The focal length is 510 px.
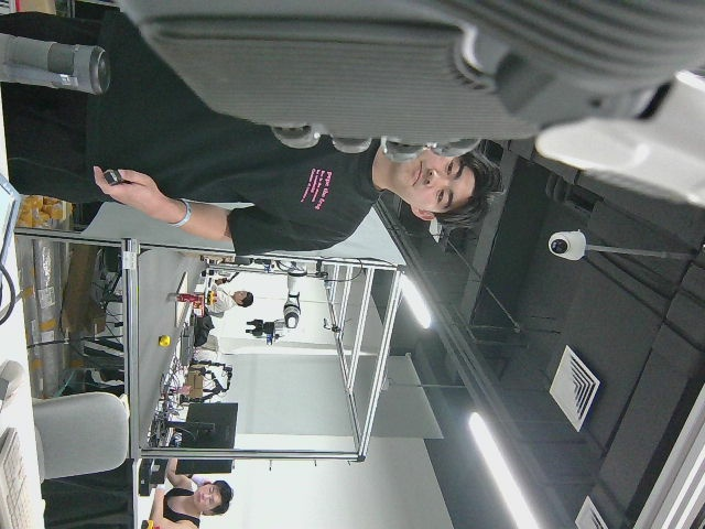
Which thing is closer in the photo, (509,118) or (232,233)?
(509,118)

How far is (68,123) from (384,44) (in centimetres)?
111.1

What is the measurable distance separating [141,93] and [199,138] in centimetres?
13.5

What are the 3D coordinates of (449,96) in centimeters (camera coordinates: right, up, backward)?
(1.9, 3.2, -9.9)

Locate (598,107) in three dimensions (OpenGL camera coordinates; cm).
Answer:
(4.3, 2.7, -9.0)

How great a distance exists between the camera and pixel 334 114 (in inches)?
4.35

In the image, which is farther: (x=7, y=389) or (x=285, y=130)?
(x=7, y=389)

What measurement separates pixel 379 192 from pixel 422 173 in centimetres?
12.4

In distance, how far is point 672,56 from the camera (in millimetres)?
74

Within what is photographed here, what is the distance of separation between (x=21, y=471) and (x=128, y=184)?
591 millimetres

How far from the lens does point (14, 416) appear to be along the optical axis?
0.946 metres

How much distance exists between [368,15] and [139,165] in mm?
1051

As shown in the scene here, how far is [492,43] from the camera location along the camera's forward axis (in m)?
0.081

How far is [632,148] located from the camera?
0.095 m

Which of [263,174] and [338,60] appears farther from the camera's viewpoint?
[263,174]

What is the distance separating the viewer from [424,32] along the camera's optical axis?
84 millimetres

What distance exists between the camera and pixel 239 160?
1053mm

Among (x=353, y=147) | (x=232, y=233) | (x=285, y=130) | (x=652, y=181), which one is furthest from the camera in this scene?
(x=232, y=233)

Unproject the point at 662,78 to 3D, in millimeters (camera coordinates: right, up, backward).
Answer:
(48, 28, -79)

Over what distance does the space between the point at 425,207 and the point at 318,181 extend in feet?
0.806

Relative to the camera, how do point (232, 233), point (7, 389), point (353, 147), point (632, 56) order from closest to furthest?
point (632, 56), point (353, 147), point (7, 389), point (232, 233)

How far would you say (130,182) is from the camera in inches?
39.55

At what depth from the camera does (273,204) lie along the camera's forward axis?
1.127 m
